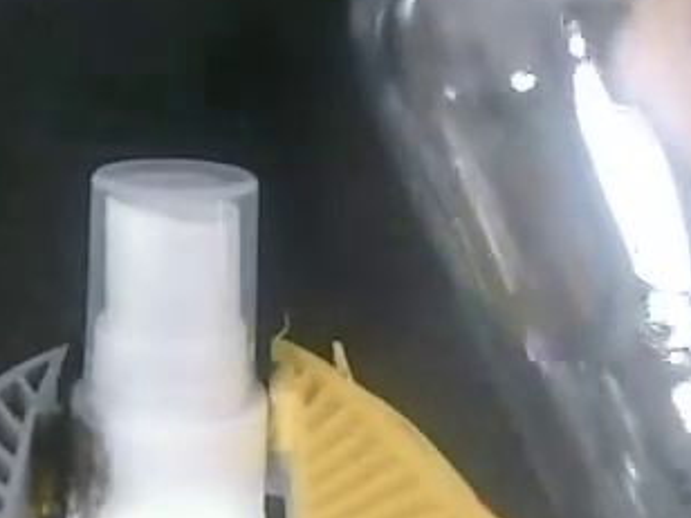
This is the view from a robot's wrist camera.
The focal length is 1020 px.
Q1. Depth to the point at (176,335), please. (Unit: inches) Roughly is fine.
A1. Approximately 4 inches.

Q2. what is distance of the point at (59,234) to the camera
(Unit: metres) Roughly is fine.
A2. I'd say 0.14 metres.

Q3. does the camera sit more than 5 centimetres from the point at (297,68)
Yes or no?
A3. yes

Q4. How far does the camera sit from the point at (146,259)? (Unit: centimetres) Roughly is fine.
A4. The point at (146,259) sits about 11 centimetres away.

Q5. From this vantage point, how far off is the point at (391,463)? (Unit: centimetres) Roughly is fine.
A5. 11 centimetres, roughly.

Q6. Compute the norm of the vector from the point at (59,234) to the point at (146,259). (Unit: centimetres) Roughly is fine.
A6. About 4 centimetres.

